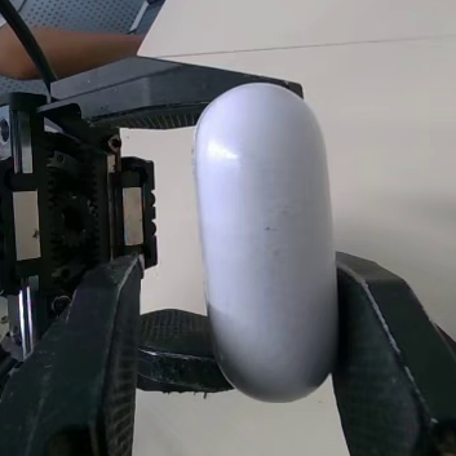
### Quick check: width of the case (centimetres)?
2.1 centimeters.

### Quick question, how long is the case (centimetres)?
5.2 centimeters.

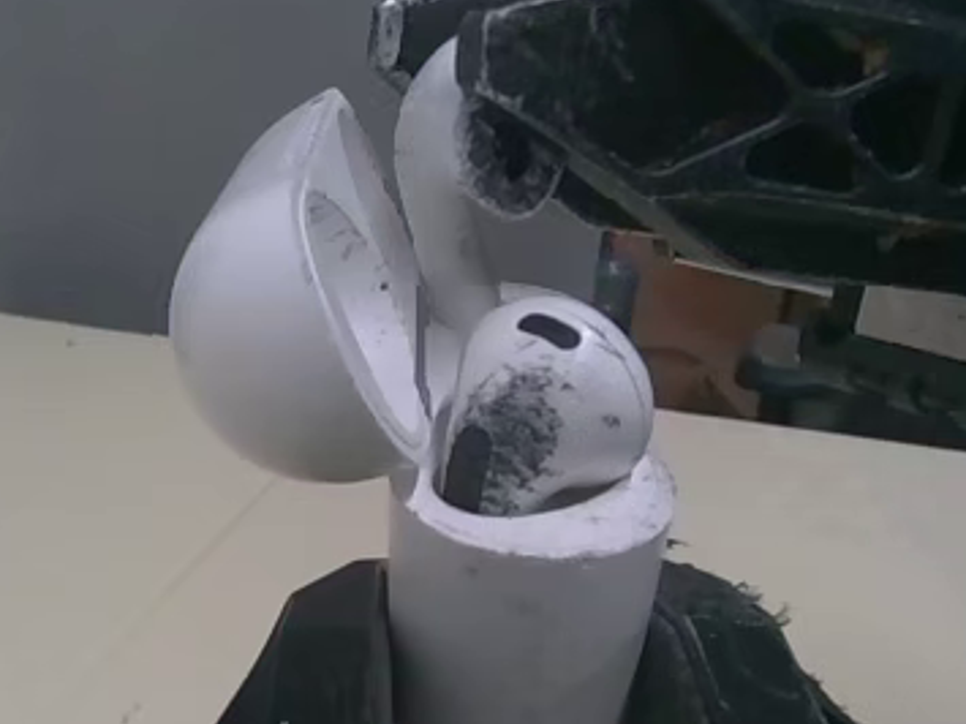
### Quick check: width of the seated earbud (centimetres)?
1.3 centimeters.

